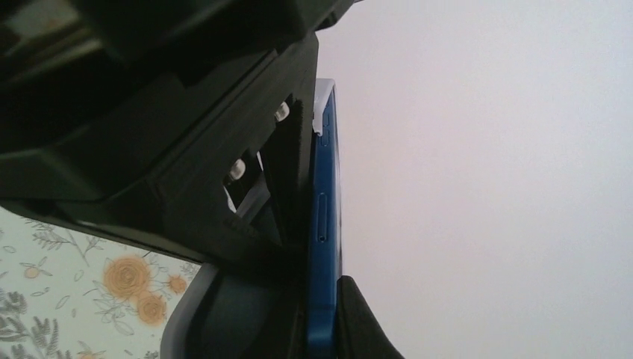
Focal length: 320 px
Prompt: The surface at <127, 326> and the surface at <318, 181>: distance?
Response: approximately 30.6 cm

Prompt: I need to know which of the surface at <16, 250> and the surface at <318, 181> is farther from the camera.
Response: the surface at <16, 250>

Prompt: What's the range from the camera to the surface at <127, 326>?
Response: approximately 30.9 cm

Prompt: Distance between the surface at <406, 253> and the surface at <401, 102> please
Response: approximately 22.0 cm

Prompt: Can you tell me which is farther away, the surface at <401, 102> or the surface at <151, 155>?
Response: the surface at <401, 102>

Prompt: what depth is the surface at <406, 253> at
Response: approximately 47.6 cm

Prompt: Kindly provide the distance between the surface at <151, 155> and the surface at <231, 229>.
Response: approximately 2.6 cm

